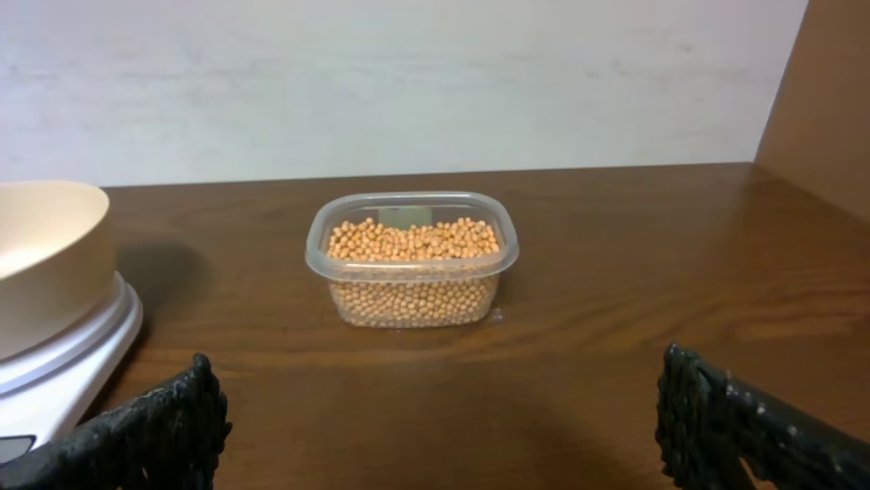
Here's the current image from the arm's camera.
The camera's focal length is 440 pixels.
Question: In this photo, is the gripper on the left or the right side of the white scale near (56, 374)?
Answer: Right

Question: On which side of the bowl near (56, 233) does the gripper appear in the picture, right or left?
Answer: Right

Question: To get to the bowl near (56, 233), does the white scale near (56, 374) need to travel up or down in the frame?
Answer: Up

